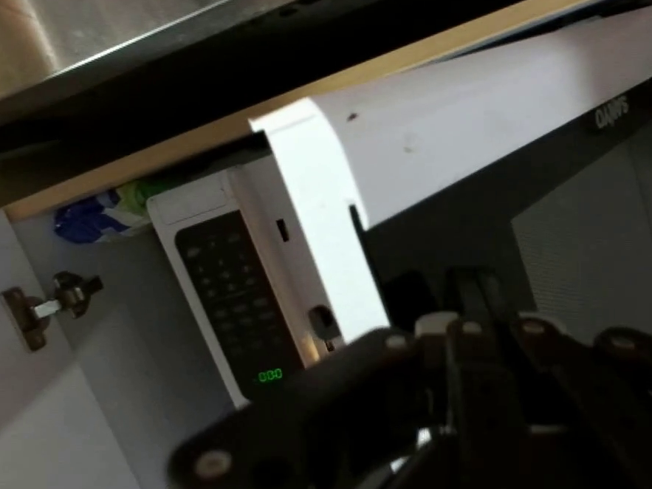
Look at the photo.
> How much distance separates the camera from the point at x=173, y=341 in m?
Approximately 0.715 m.
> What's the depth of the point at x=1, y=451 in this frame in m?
Approximately 0.461 m.
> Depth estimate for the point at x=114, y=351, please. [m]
Approximately 0.615 m.
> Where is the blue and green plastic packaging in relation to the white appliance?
Next to it, near its top corner
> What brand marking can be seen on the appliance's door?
SANYO
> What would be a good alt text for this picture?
A robot gripper in front of a white microwave with its door open, sitting inside a cabinet.
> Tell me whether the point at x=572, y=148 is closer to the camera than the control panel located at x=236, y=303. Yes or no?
Yes.
